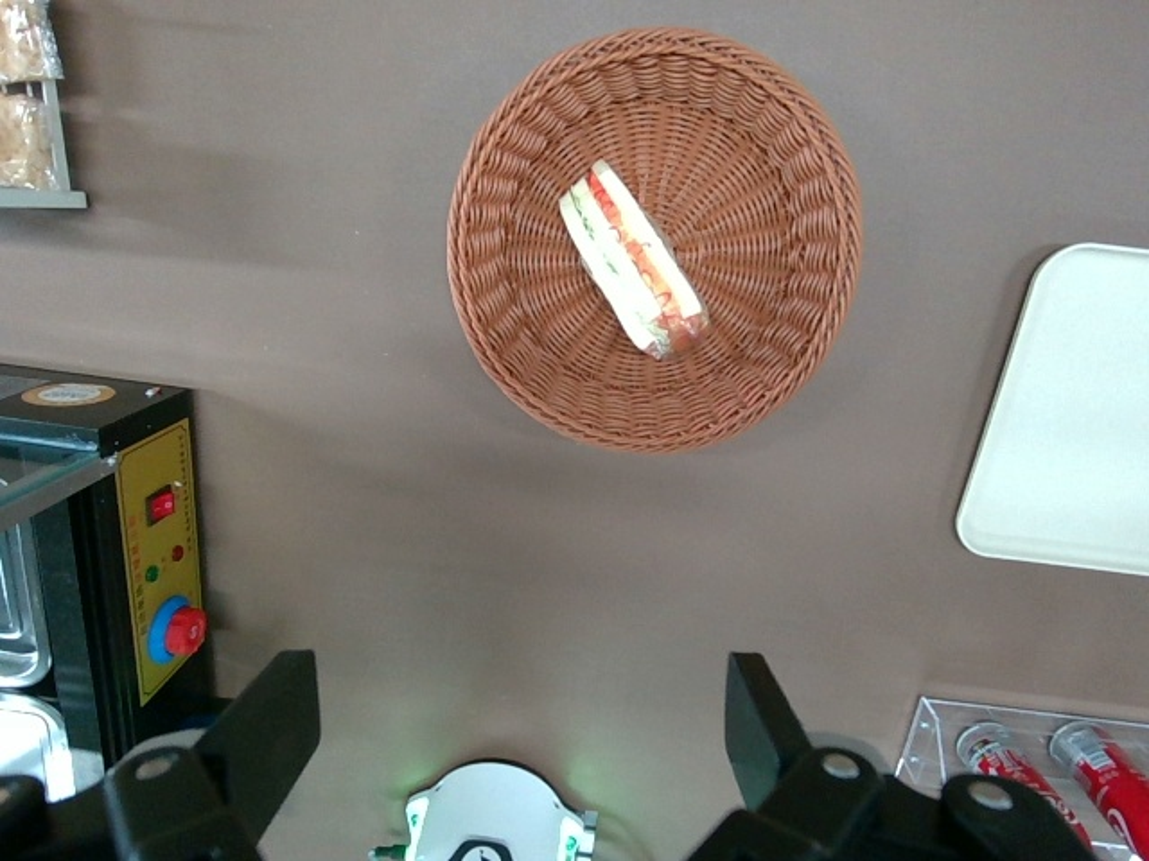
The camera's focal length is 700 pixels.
Prompt: Moving rightward in the image from the sandwich, is the gripper heading away from or toward the red button located at (162,506)?
Response: away from

Prompt: If this photo were printed on clear film and viewed from the front, would the sandwich be on the left or right of the red button located at (162,506)?
Response: right

Prompt: If every pixel's x were replaced by width minus x, which side would the cream tray located at (1069,411) land on, left or right?
Response: left

